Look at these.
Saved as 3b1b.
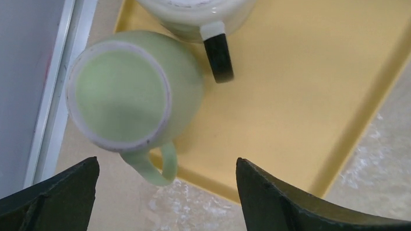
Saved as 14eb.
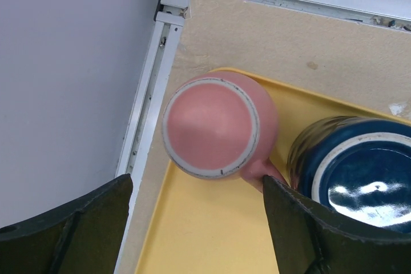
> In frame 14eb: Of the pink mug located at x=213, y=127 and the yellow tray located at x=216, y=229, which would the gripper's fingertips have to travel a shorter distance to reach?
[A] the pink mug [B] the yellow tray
A
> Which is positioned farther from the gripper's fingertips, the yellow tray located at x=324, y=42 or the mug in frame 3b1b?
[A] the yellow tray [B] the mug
A
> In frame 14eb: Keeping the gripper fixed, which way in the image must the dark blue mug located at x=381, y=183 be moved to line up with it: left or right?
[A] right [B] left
B
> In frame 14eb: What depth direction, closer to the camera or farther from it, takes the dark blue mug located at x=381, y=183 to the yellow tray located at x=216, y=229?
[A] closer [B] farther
B
